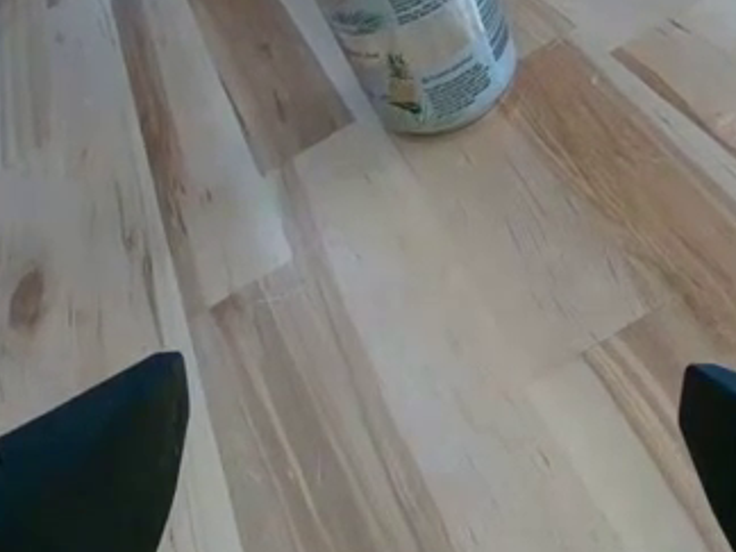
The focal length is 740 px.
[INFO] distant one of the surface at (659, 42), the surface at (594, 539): surface at (659, 42)
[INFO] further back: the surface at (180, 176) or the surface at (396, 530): surface at (180, 176)
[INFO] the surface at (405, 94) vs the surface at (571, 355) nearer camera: surface at (571, 355)
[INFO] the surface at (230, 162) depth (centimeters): 31
